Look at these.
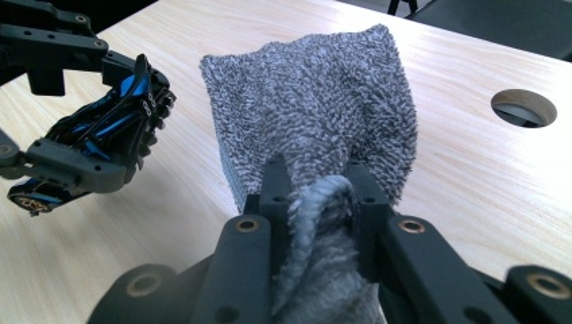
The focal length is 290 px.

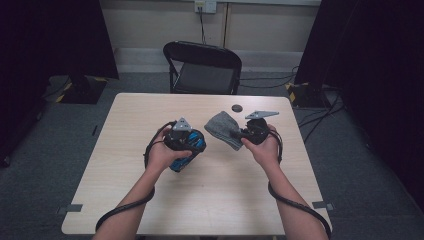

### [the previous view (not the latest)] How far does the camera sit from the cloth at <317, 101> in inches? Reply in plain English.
4.7 inches.

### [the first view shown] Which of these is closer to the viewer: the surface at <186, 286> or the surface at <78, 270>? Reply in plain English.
The surface at <186, 286>, I think.

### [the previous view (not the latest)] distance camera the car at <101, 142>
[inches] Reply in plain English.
It's about 5.7 inches away.

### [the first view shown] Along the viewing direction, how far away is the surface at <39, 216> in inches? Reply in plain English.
It's about 10.5 inches away.

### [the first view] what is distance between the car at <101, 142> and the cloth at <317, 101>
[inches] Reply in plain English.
Around 4.2 inches.

